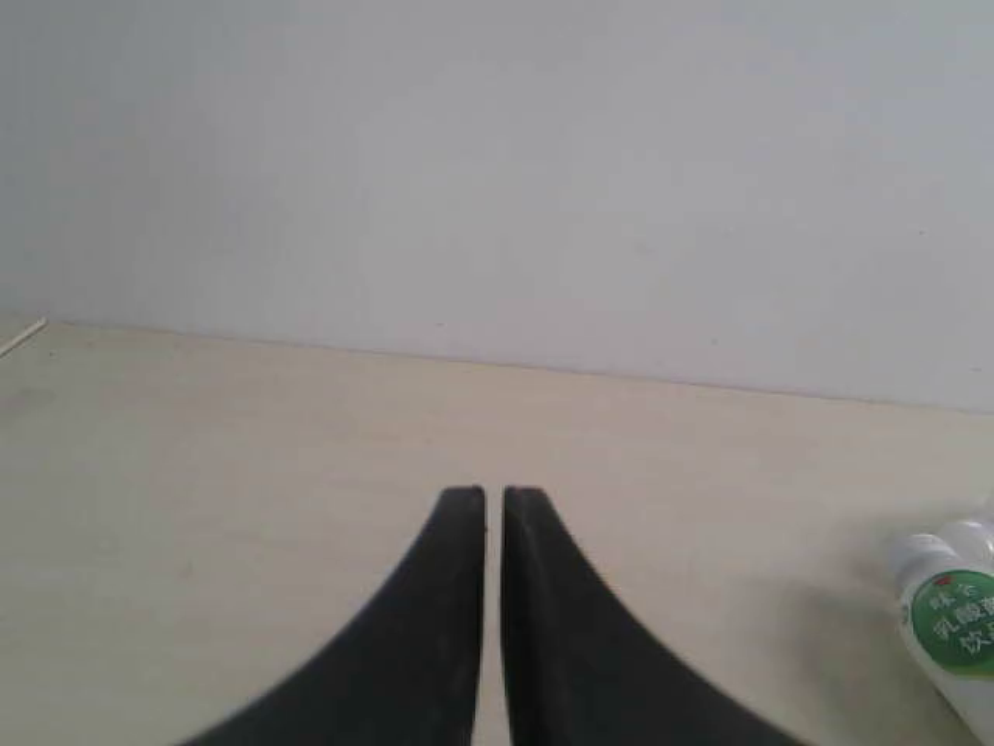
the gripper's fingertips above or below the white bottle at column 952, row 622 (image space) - above
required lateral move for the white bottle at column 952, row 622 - right
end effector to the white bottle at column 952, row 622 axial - 19.3 cm
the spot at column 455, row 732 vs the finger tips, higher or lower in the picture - lower
